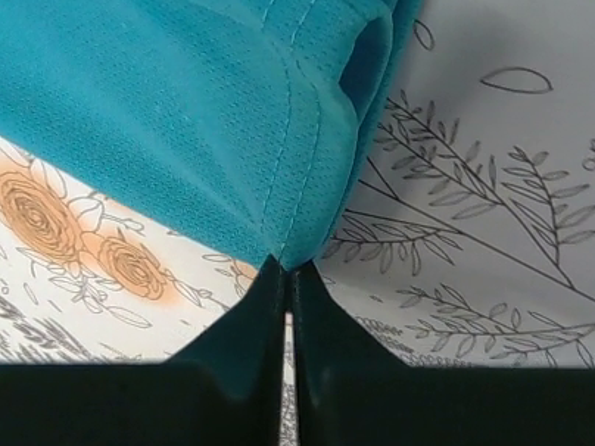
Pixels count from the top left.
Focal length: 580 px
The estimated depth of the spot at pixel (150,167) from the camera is 15 centimeters.
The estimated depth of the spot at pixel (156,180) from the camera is 15 centimeters.
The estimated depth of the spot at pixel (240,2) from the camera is 10 centimeters.
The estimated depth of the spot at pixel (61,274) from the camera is 22 centimeters.
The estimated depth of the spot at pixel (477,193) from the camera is 12 centimeters.
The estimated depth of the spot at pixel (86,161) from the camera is 16 centimeters.
